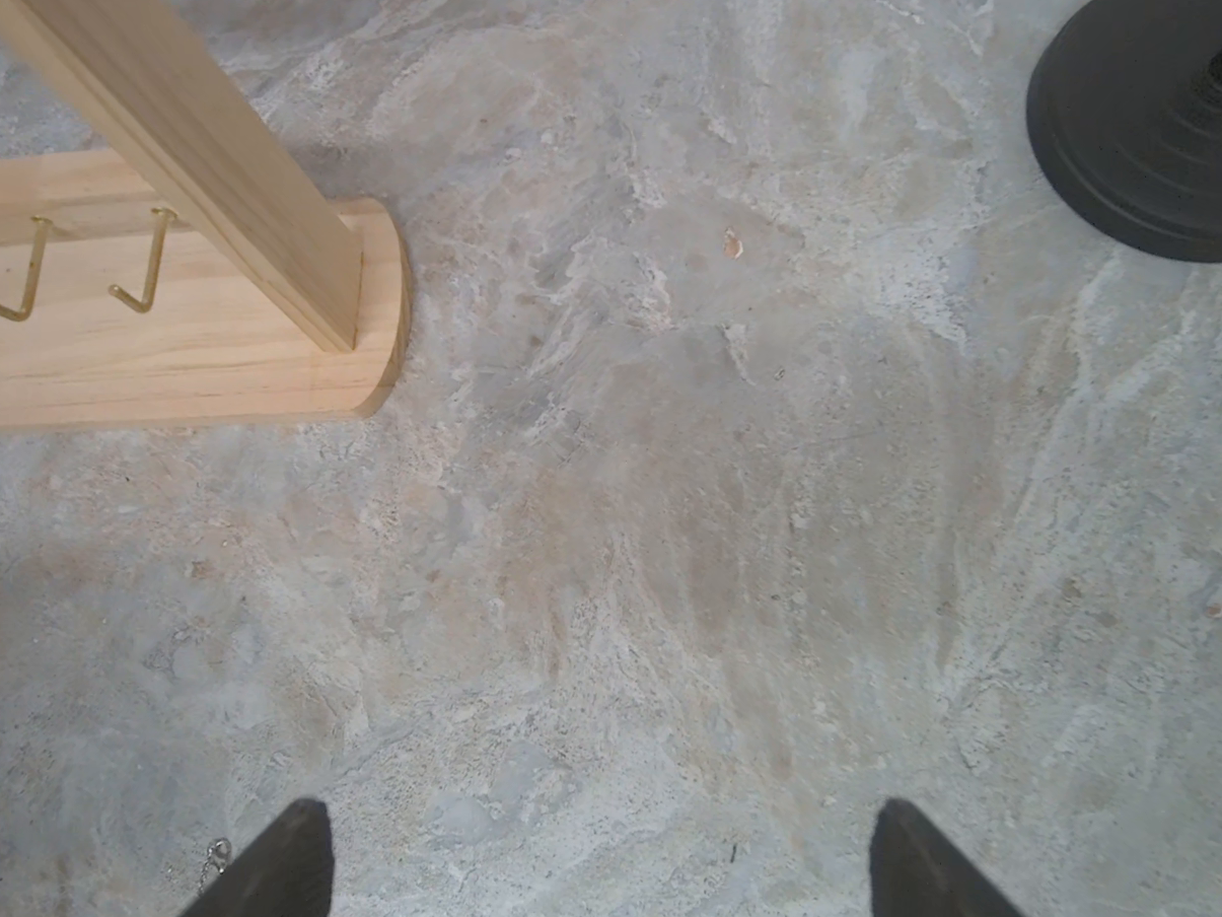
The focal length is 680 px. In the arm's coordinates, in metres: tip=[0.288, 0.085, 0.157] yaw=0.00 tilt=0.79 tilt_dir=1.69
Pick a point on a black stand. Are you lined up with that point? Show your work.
Black stand: at (1202, 122)
Going straight down, the gripper lands at: (647, 743)
Offset right in the picture: about 0.211 m
Offset up in the picture: about 0.208 m
Picture right, in the arm's axes = (cos(yaw), sin(yaw)) = (cos(0.00), sin(0.00)) = (1.000, 0.000)
Picture up, in the arm's axes = (-sin(yaw), cos(yaw)) = (0.000, 1.000)
Move = offset right * picture right + offset up * picture up = 0.211 * (1.000, 0.000) + 0.208 * (0.000, 1.000) = (0.211, 0.208) m
Target = tip + move = (0.288, 0.085) + (0.211, 0.208) = (0.499, 0.293) m
Distance to move = sqrt(0.211^2 + 0.208^2) = 0.296 m
Lined up (within 0.02 m)? 0.296 >= 0.02, so no
